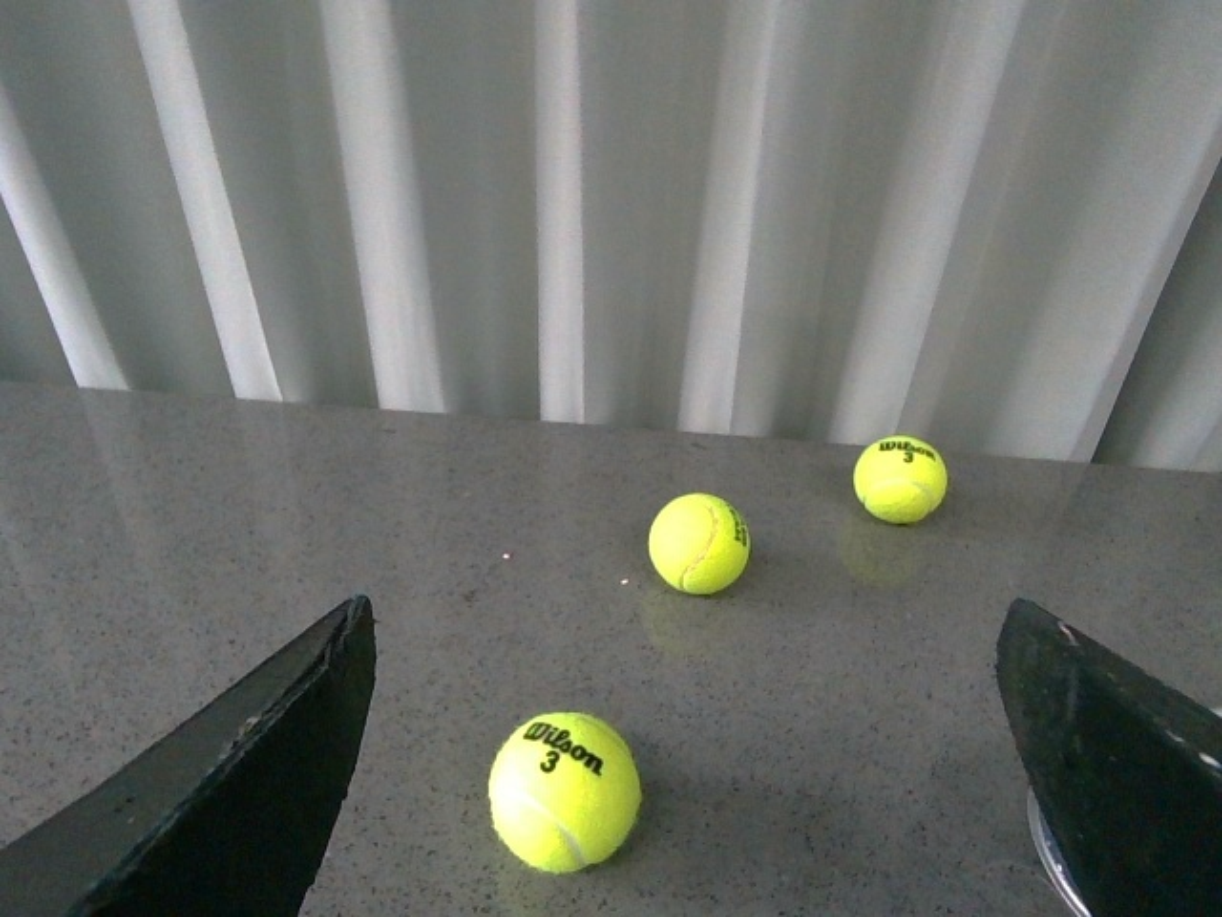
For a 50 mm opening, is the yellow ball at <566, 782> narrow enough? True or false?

False

